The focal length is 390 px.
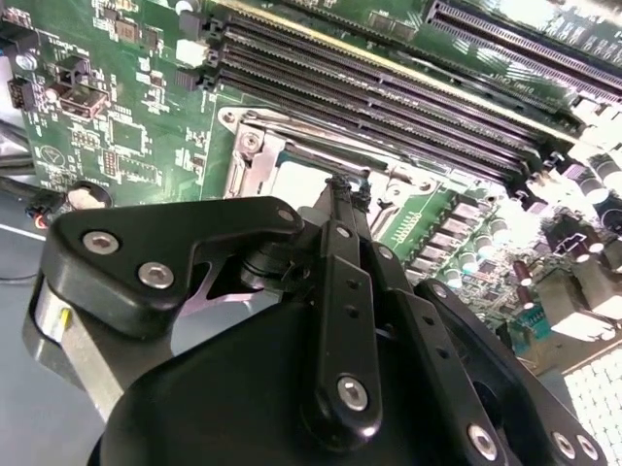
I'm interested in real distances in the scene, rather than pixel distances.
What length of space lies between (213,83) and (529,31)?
112 mm

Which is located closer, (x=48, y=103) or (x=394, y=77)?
(x=394, y=77)

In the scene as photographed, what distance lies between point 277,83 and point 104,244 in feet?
0.35

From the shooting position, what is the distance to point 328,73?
0.15 m

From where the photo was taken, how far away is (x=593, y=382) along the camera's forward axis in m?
0.19

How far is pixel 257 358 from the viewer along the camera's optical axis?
0.07 meters

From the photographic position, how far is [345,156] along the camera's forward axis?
0.17 meters

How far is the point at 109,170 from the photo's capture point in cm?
19.8

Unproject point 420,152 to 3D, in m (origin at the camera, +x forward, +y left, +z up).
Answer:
(0.164, -0.047, 0.033)

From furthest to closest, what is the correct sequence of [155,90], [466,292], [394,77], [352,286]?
[466,292], [155,90], [394,77], [352,286]

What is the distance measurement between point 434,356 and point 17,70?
0.656 feet

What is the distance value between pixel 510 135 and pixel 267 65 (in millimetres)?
99

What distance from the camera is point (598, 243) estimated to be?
17.5 centimetres

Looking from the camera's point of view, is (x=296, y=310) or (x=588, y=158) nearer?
(x=296, y=310)

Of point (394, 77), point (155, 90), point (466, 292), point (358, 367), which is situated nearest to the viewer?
point (358, 367)

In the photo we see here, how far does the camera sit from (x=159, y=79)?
6.26 inches

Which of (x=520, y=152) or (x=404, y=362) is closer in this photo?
(x=404, y=362)

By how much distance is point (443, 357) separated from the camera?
0.270ft

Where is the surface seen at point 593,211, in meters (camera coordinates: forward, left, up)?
(0.177, -0.132, 0.009)

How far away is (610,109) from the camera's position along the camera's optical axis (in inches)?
5.61

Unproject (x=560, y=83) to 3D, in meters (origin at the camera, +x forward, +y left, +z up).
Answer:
(0.140, -0.092, 0.054)

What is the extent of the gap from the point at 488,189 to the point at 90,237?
16.3 centimetres

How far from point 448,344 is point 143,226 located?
0.07 metres
